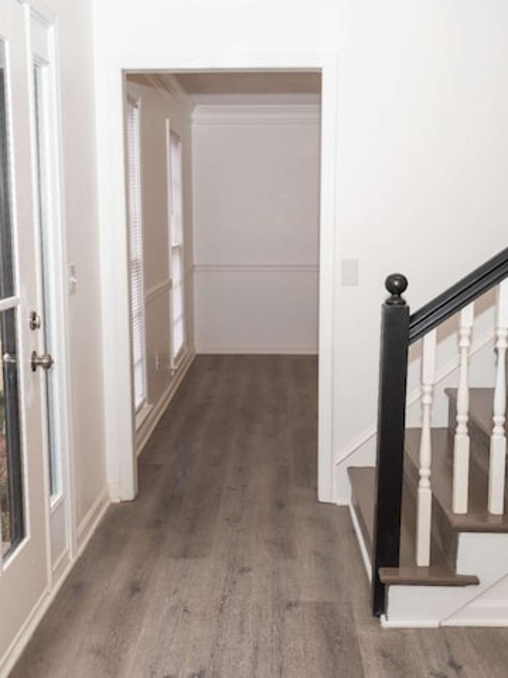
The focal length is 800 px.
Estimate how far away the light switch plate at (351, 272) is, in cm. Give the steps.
Edge pixels: (349, 258), (349, 286)
Real size: about 13.0 cm
Size in the image = 286 - 258 = 28 px
Depth = focal length * real size / size in the image = 800 * 13.0 / 28 = 371.4 cm
